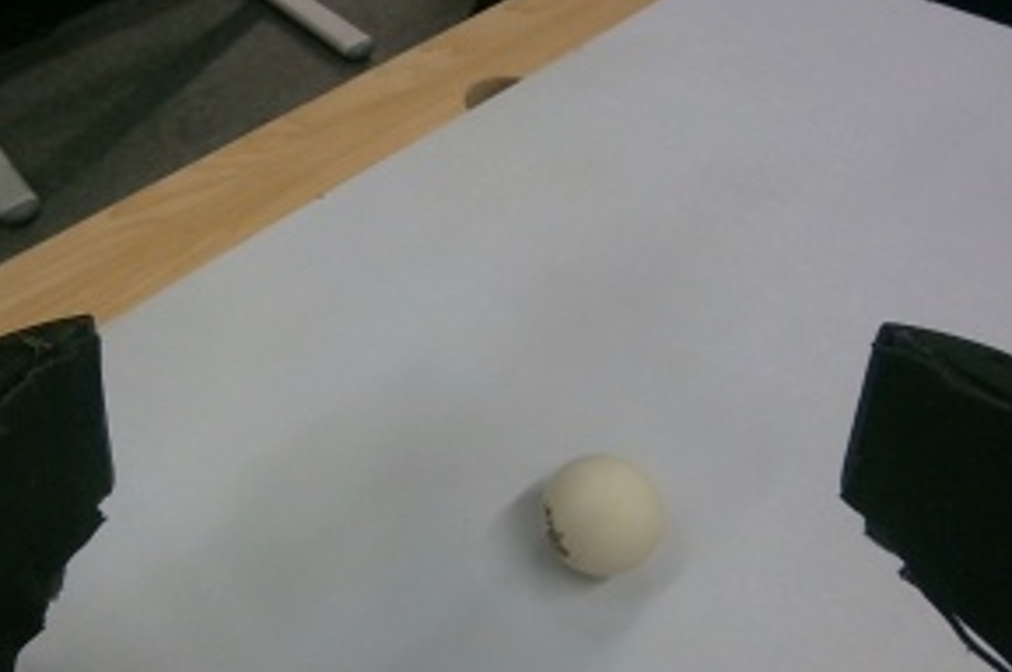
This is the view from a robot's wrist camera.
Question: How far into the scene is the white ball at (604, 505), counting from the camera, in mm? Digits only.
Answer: 239

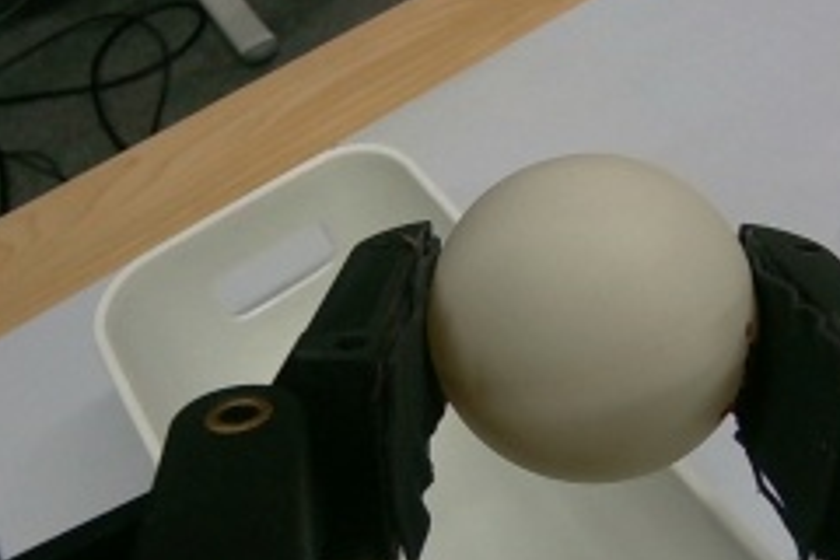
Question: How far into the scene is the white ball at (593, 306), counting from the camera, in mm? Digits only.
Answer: 85

